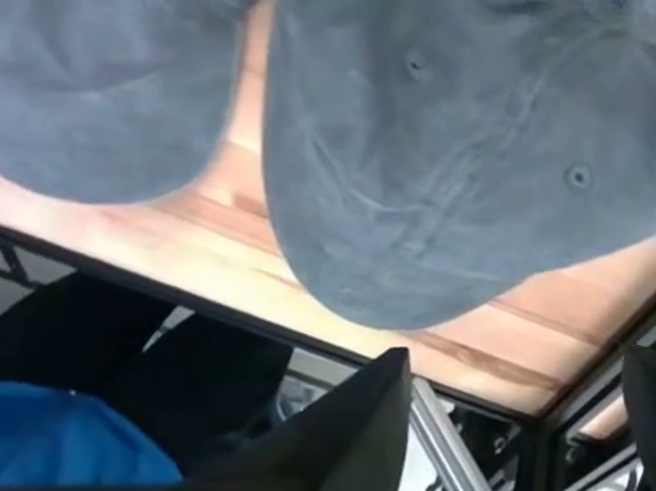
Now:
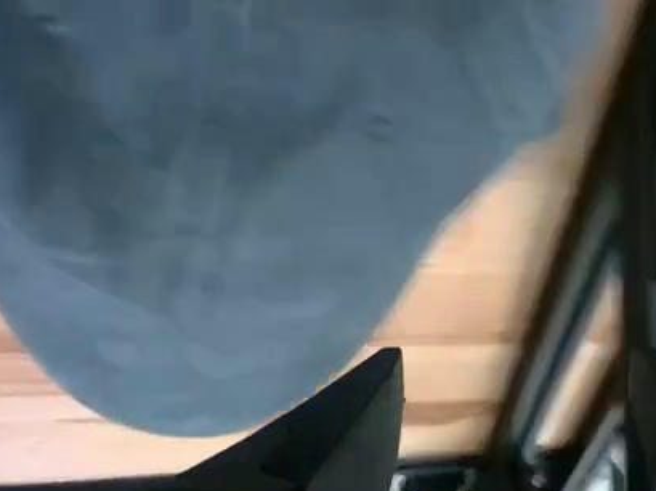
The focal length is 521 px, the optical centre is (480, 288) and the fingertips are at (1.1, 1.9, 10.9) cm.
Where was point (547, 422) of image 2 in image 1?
[595, 418]
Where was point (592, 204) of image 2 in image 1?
out of view
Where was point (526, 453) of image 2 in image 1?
[569, 434]
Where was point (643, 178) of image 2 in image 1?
out of view
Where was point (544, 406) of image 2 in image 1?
[599, 405]
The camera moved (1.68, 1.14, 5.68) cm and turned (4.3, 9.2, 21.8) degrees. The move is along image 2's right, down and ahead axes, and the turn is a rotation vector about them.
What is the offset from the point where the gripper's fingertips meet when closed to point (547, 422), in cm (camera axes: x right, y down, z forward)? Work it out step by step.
Match in image 1: (595, 418)
Lens distortion: small, but the parallax is too slight for a reliable depth
Estimated depth ≈ 29.0 cm
Right of the camera = (x - centre x) · depth / focal length = (547 - 480) · 29.0 / 521 = 3.7 cm
Down from the camera = (y - centre y) · depth / focal length = (422 - 288) · 29.0 / 521 = 7.5 cm
Offset = (right, down, depth) - fingertips = (3.7, 7.5, 29.0) - (1.1, 1.9, 10.9) = (2.6, 5.6, 18.1) cm
Between the fingers? no
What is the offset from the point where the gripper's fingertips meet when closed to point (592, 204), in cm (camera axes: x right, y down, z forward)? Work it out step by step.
Match in image 1: out of view, so can't triangulate
Estimated depth ≈ 19.9 cm
Right of the camera = (x - centre x) · depth / focal length = (592 - 480) · 19.9 / 521 = 4.3 cm
Down from the camera = (y - centre y) · depth / focal length = (204 - 288) · 19.9 / 521 = -3.2 cm
Offset = (right, down, depth) - fingertips = (4.3, -3.2, 19.9) - (1.1, 1.9, 10.9) = (3.2, -5.1, 9.0) cm
Between the fingers? no
